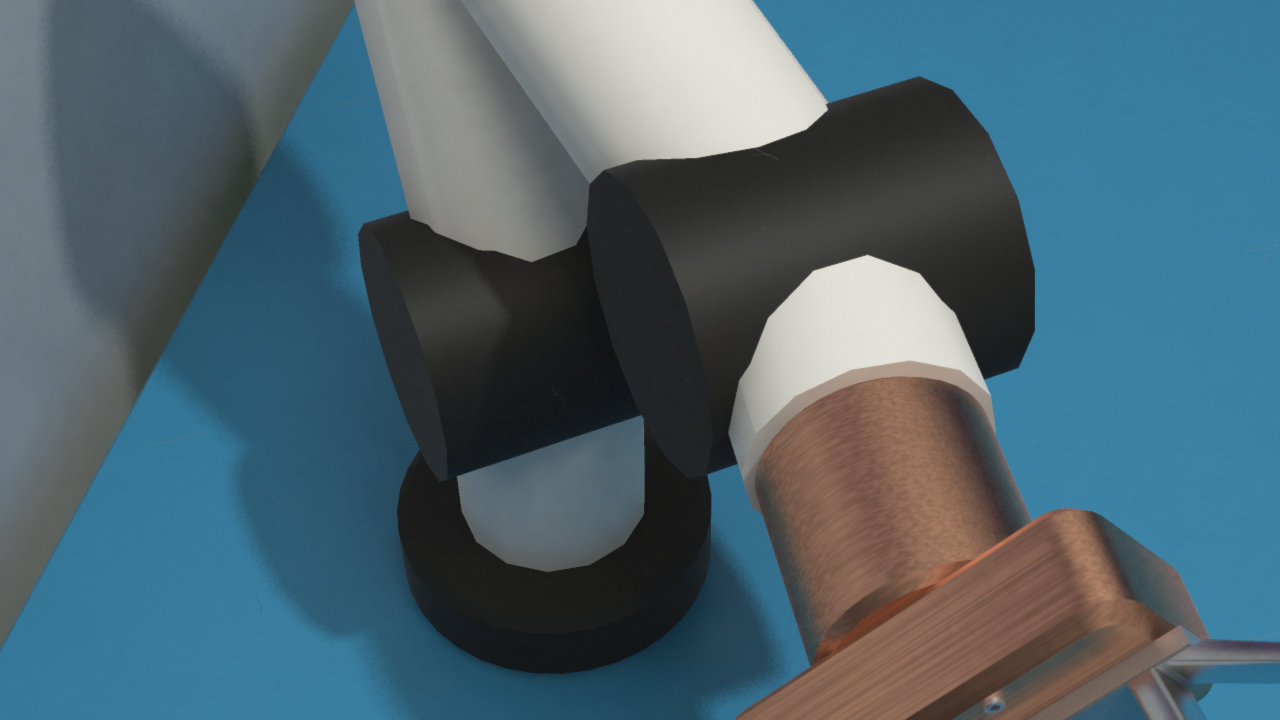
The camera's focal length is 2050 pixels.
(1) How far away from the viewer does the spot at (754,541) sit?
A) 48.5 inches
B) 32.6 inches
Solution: B
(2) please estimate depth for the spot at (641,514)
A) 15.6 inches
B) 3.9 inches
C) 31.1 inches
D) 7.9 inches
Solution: C
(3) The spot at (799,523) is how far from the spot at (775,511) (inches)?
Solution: 0.6 inches
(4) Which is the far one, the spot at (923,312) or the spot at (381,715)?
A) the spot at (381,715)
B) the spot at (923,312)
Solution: A
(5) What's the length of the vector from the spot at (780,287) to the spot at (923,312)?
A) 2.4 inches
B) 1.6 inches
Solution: B
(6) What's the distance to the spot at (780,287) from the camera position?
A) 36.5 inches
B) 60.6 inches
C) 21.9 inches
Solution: C
